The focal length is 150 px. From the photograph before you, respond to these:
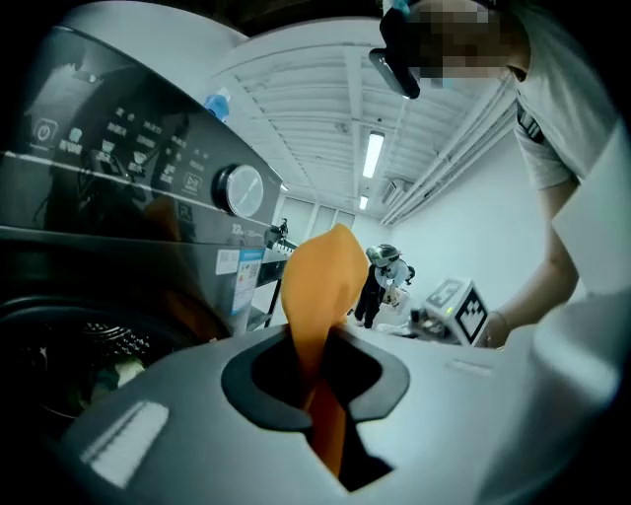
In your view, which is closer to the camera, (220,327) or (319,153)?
(220,327)

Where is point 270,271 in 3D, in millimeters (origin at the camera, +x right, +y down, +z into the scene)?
(-223, 127, 835)

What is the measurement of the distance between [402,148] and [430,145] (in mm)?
419

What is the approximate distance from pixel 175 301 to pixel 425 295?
7.860ft

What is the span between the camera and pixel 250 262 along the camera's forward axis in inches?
8.93

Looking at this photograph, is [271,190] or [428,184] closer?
[271,190]

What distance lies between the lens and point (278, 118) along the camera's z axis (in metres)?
1.922

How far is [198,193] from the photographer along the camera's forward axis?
0.117m

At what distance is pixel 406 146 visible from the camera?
66.97 inches

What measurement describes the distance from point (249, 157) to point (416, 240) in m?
3.272

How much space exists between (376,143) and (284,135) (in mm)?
1750

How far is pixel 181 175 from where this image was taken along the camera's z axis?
9.6cm

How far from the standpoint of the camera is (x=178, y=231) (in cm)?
11.1

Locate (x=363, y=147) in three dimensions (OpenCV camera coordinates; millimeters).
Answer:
(846, -1608, 1992)

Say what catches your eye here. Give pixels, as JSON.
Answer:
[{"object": "washing machine", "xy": [129, 187]}]

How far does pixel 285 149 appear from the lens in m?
2.756

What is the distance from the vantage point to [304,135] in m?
2.247

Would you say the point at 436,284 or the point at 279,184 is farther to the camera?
the point at 436,284
